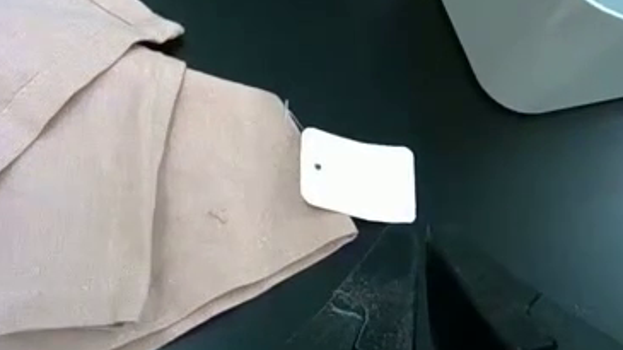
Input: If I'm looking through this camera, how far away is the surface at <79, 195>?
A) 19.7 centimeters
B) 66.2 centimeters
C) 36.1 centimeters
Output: A)
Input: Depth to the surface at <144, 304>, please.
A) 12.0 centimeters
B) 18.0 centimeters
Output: B)
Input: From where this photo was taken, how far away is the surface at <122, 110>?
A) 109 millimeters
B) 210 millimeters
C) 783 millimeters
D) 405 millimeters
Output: B)
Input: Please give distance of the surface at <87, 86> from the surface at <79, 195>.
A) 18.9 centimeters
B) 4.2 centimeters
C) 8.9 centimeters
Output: B)
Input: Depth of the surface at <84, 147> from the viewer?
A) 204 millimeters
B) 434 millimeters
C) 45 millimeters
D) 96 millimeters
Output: A)
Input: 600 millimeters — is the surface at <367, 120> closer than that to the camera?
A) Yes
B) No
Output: A)
